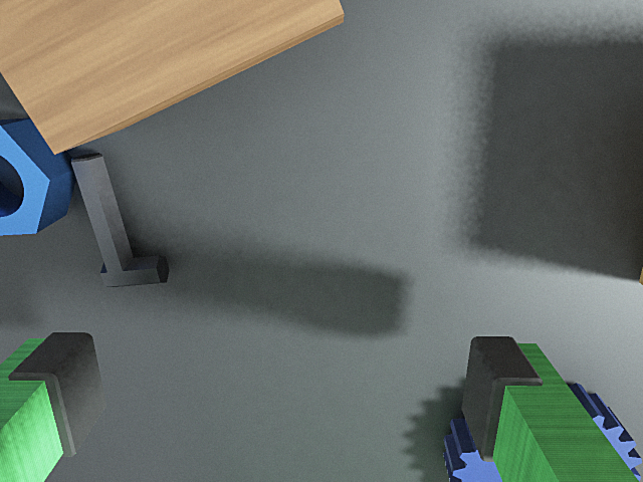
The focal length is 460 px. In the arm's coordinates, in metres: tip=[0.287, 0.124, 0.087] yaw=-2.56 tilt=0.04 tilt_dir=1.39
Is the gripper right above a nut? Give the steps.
Nut: at (37, 177)
Spot straight below the gripper: (293, 313)
Error right in the picture ≈ -0.057 m
Error up in the picture ≈ 0.043 m
Picture right, in the arm's axes = (cos(yaw), sin(yaw)) = (cos(-2.56), sin(-2.56)) = (-0.836, -0.549)
Picture up, in the arm's axes = (-sin(yaw), cos(yaw)) = (0.549, -0.836)
Move = error right × picture right + error up × picture up = -0.057 × (-0.836, -0.549) + 0.043 × (0.549, -0.836) = (0.071, -0.005) m
Target = tip + move = (0.287, 0.124) + (0.071, -0.005) = (0.358, 0.119) m
Distance to move = √(0.071² + (-0.005)²) = 0.071 m
Lined up (within 0.02 m)? 0.071 ≥ 0.02, so no
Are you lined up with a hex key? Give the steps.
Hex key: at (114, 229)
Spot straight below the gripper: (293, 313)
Error right in the picture ≈ -0.045 m
Error up in the picture ≈ 0.028 m
Picture right, in the arm's axes = (cos(yaw), sin(yaw)) = (cos(-2.56), sin(-2.56)) = (-0.836, -0.549)
Picture up, in the arm's axes = (-sin(yaw), cos(yaw)) = (0.549, -0.836)
Move = error right × picture right + error up × picture up = -0.045 × (-0.836, -0.549) + 0.028 × (0.549, -0.836) = (0.053, 0.001) m
Target = tip + move = (0.287, 0.124) + (0.053, 0.001) = (0.340, 0.125) m
Distance to move = √(0.053² + 0.001²) = 0.053 m
Lined up (within 0.02 m)? 0.053 ≥ 0.02, so no
